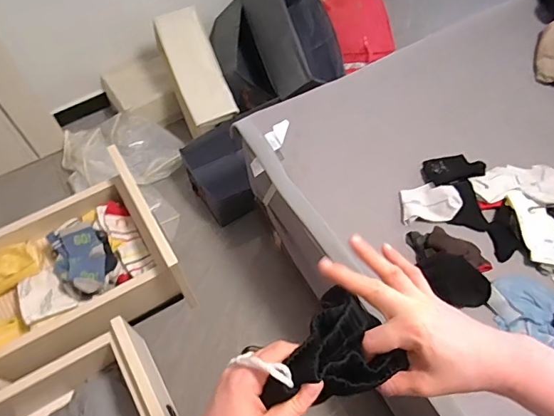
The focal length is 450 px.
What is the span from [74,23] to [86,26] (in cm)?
5.1

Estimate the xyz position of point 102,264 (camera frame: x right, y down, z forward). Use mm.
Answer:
(-336, 109, 848)

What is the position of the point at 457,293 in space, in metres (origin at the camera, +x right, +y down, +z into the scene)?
(0.401, 0.192, 0.998)

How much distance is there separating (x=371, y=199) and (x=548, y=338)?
0.500 meters

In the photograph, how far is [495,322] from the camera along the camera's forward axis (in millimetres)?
1006

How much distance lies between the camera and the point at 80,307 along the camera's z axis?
2.705 feet

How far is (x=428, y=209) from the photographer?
3.738ft

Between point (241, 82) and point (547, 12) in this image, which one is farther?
point (241, 82)

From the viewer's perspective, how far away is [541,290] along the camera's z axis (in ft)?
3.395

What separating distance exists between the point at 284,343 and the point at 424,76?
1.220 meters

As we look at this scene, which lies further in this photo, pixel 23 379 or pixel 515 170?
pixel 515 170

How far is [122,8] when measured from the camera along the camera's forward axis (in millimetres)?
1924

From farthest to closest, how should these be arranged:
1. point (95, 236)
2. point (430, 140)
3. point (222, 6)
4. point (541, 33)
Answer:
1. point (222, 6)
2. point (541, 33)
3. point (430, 140)
4. point (95, 236)

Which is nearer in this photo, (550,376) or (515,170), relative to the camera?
(550,376)

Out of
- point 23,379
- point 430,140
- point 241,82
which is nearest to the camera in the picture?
point 23,379

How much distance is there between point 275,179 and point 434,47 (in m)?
0.678

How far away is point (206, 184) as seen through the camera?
63.87 inches

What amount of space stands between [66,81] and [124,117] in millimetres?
284

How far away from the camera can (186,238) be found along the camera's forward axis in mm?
1630

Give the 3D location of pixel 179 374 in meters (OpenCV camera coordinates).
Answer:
(-0.333, 0.570, 1.494)

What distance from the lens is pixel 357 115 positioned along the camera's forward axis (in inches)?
51.75

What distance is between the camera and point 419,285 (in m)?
0.406

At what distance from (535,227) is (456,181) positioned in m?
0.212
